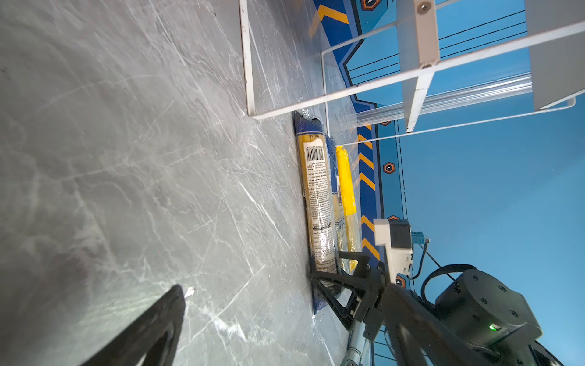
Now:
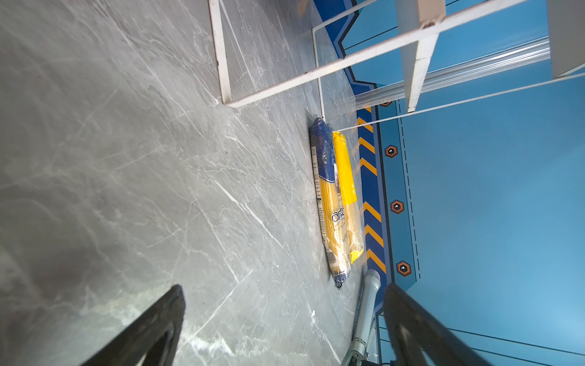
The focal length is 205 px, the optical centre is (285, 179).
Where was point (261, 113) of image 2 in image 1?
[277, 125]
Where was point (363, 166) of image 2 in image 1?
[362, 180]
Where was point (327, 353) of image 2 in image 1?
[325, 358]
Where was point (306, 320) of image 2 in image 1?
[307, 320]
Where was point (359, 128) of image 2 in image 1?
[359, 144]
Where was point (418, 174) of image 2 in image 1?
[415, 191]
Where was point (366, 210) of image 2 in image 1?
[364, 224]
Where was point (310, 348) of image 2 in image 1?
[310, 349]
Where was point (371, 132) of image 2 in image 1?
[370, 148]
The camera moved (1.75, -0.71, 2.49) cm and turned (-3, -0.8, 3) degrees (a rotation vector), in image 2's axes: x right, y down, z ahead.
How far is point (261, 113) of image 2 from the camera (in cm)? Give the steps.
In image 1: (277, 125)
Lens distortion: small
With the camera's turn undone = (277, 125) rotated by (3, 0.8, -3) degrees = (277, 114)
Disparity in x = 277 - 261 = 16 px
Pixels from centre = 277 - 285 = -8 px
Depth = (focal length * move right - pixels from centre * move ahead) / disparity = (205 * 1.75 - (-8) * 2.49) / 16 = (358.75 - (-19.92)) / 16 = 378.67 / 16 = 23.7 cm
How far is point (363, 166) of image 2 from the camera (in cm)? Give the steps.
In image 1: (362, 180)
Lens distortion: small
With the camera's turn undone = (362, 180) rotated by (3, 0.8, -3) degrees = (365, 165)
Disparity in x = 365 - 363 = 2 px, too small to triangulate
Depth ~ 82.6 cm
